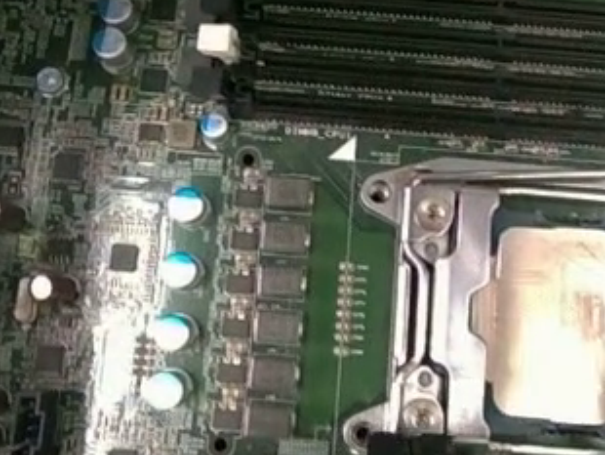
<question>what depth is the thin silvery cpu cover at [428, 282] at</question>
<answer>Approx. 7.0 inches.</answer>
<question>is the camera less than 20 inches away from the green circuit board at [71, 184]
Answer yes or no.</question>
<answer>Yes.</answer>
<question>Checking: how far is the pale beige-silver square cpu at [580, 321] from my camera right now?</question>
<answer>Approx. 6.8 inches.</answer>
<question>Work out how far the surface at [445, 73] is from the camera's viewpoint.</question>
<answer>Approx. 7.4 inches.</answer>
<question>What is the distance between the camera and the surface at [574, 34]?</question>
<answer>Approx. 7.4 inches.</answer>
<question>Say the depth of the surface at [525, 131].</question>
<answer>Approx. 7.3 inches.</answer>
